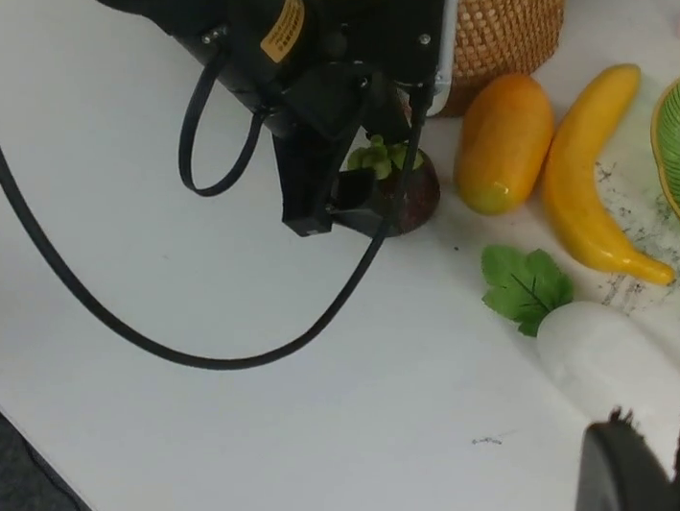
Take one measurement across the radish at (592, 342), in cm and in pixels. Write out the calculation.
True size ≈ 5.4 cm
Endpoints: (557, 387), (618, 312)
Apparent size = √((618 - 557)² + (387 - 312)²) = 97 px
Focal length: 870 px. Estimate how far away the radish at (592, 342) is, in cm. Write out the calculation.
Depth = focal length × true size / apparent size = 870 × 5.4 / 97 = 48.4 cm
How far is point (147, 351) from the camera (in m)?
0.564
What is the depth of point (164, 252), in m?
0.609
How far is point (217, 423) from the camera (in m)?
0.529
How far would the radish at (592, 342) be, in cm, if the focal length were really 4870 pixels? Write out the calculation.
Depth = focal length × true size / apparent size = 4870 × 5.4 / 97 = 271.1 cm
